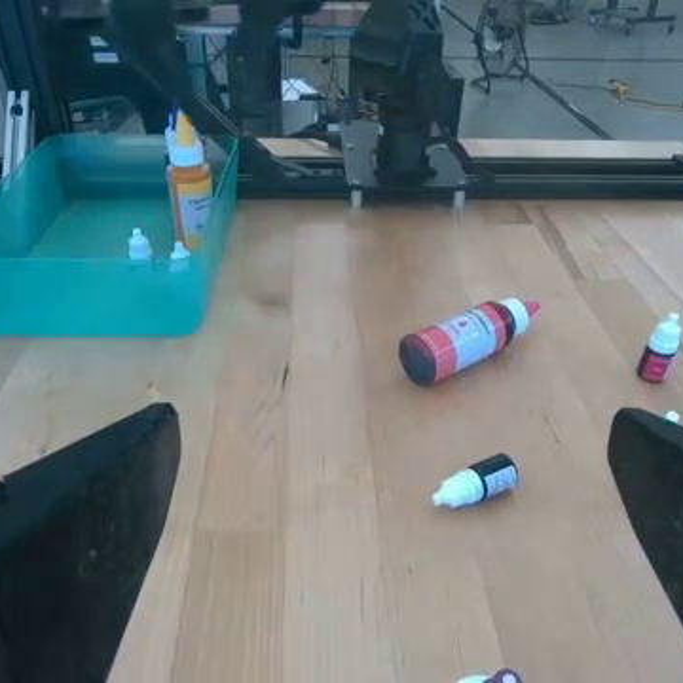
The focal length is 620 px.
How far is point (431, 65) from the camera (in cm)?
57.6
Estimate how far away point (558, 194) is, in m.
0.66
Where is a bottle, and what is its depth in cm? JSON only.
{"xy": [454, 342], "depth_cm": 39.7}
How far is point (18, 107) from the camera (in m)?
0.57
